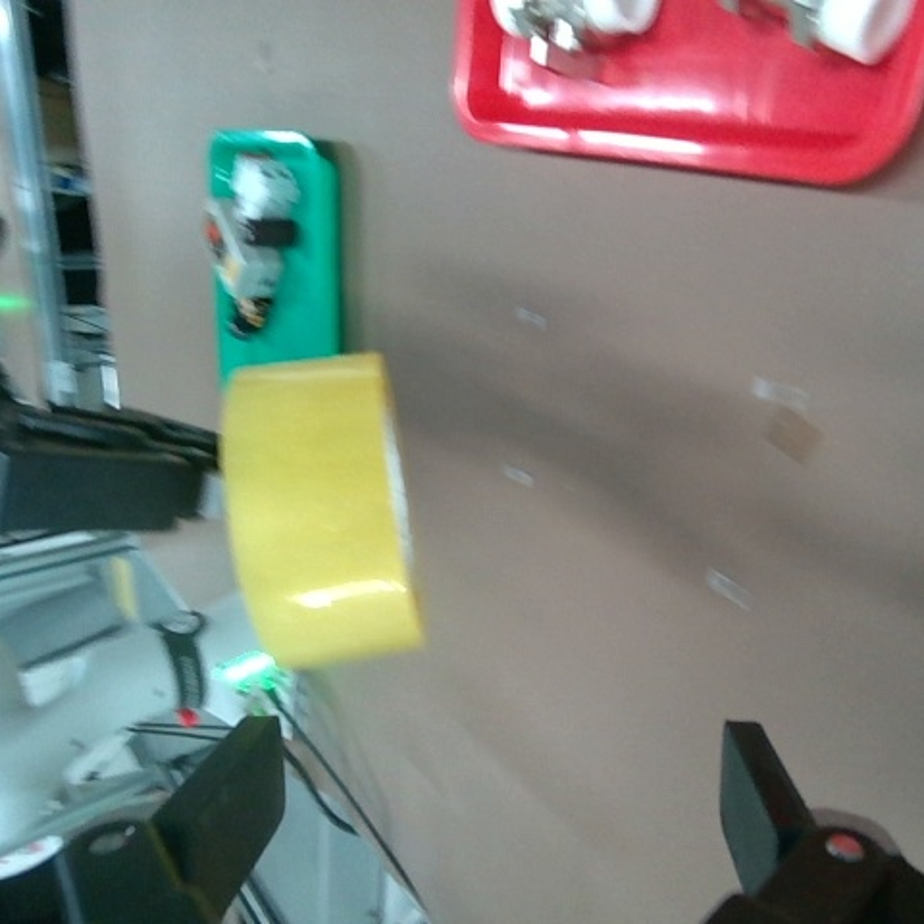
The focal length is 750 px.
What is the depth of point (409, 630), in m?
0.317
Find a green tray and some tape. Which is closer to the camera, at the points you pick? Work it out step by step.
Green tray: pixel (305, 318), depth ≈ 80.9 cm
Tape: pixel (316, 518), depth ≈ 29.9 cm
Compare the depths: 29.9 < 80.9
Answer: tape
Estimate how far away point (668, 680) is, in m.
0.527
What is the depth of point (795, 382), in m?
0.416
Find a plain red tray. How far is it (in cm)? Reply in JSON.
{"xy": [711, 91], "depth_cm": 41.7}
